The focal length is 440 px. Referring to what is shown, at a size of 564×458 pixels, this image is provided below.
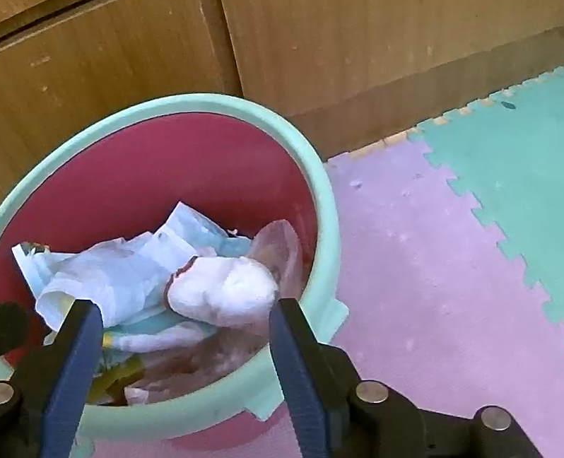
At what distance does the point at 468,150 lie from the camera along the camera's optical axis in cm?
60.3

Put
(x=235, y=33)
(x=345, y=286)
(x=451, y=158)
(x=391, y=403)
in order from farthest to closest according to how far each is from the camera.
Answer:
(x=451, y=158) → (x=345, y=286) → (x=235, y=33) → (x=391, y=403)

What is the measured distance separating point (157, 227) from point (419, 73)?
40.9 cm

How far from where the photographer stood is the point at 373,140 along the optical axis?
620 millimetres

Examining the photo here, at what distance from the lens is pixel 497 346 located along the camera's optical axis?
1.409ft

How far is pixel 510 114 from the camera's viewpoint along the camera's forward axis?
639mm

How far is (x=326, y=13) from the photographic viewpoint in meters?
0.40

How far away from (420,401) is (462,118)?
1.446ft

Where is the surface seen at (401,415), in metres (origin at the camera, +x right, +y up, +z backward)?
(0.025, -0.037, -0.079)

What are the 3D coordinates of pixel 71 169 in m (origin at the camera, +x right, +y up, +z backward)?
(-0.168, 0.047, -0.317)

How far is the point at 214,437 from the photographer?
381 millimetres

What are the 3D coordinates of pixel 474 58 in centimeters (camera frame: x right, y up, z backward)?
(30.4, 24.5, -58.0)

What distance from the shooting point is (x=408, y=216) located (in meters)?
0.55

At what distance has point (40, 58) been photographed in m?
0.31

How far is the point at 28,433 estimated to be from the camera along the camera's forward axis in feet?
0.21

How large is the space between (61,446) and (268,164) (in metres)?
0.26

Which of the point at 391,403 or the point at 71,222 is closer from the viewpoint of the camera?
the point at 391,403

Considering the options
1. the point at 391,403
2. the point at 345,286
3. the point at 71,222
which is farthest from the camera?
the point at 345,286

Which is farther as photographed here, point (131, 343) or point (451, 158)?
point (451, 158)

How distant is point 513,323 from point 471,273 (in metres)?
0.08

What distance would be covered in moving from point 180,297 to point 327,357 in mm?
180

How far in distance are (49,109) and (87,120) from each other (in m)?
0.04

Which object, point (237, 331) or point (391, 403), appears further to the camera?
point (237, 331)
